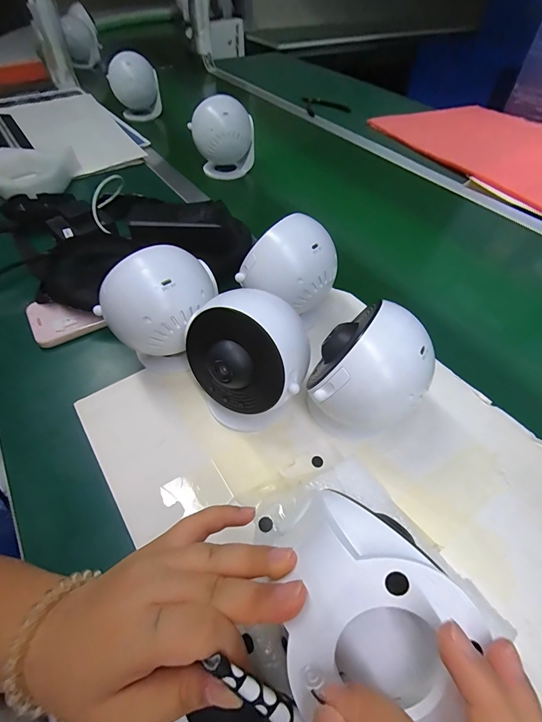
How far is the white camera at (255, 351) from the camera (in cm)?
31.6
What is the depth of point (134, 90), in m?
0.79
